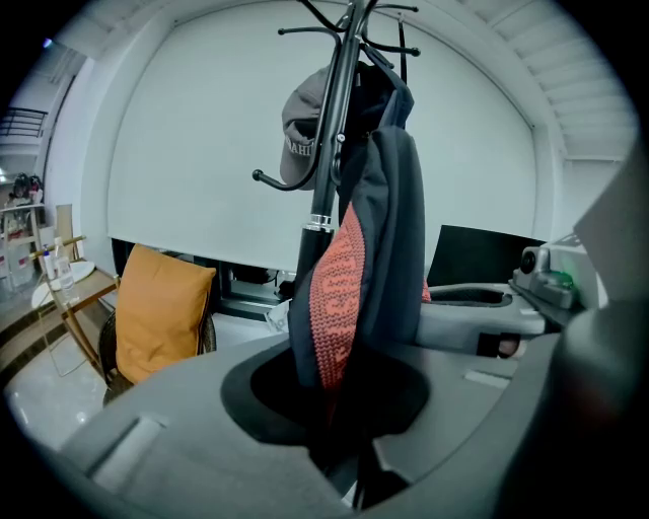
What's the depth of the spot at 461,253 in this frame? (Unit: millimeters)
352 millimeters
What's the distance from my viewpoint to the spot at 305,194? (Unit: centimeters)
56.0 centimeters
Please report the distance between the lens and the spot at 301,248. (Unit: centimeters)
23.3 centimeters
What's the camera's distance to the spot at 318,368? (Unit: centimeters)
7.7 centimeters
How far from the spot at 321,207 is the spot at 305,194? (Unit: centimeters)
39.2 centimeters
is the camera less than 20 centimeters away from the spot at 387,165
yep
